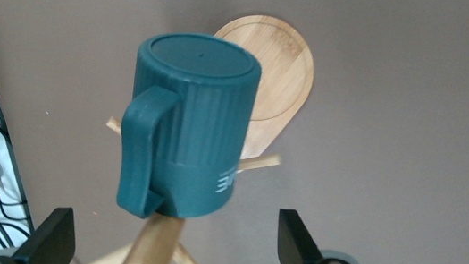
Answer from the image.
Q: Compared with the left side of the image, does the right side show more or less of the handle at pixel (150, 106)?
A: less
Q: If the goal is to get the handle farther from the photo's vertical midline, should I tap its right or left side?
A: right
